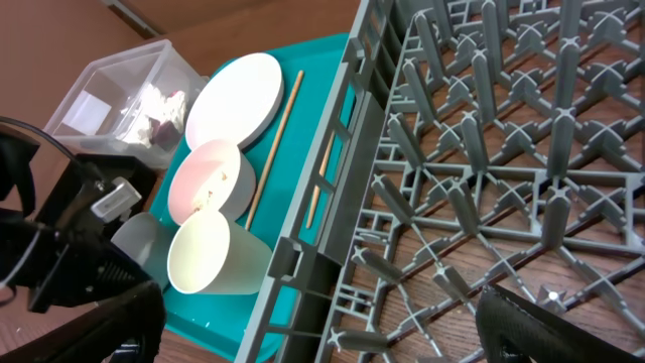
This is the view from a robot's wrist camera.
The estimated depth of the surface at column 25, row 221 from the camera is 293 millimeters.
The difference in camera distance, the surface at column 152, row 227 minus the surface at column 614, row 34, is 163 millimeters.
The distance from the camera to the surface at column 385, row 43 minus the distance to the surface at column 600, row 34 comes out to 75 millimeters.
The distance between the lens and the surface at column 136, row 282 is 362 millimeters.
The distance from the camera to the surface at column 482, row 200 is 272 millimeters.
